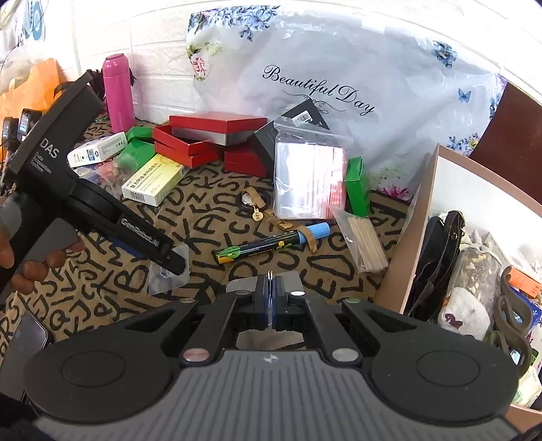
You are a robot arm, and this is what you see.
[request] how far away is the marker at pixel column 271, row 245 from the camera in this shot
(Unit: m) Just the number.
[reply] 0.282
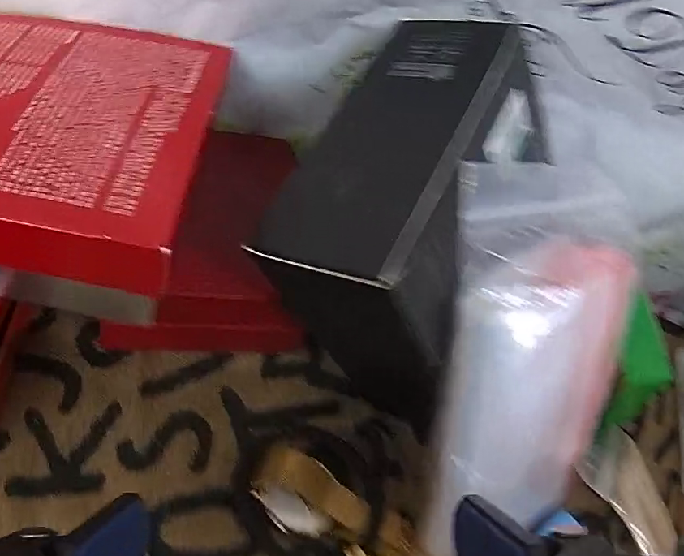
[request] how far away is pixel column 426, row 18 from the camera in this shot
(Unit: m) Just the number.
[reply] 0.183
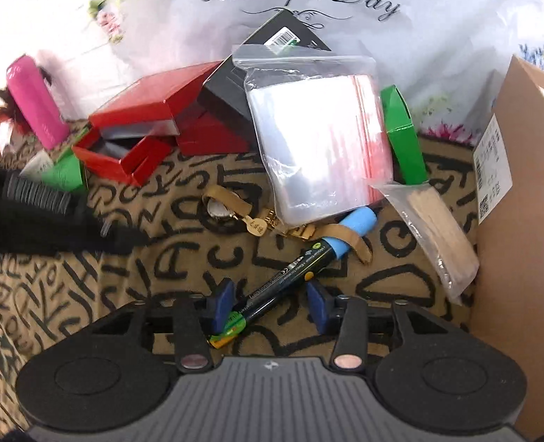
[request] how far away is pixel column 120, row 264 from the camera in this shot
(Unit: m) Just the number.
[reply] 0.187
